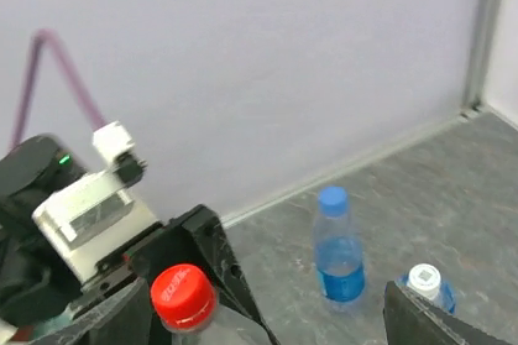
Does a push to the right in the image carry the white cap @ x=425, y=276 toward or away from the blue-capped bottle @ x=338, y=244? away from
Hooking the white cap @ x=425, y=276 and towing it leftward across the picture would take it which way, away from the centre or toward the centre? toward the centre
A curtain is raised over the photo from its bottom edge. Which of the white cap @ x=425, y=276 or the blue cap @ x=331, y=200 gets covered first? the white cap
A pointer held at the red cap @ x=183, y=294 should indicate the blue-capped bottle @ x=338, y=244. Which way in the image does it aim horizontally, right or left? right
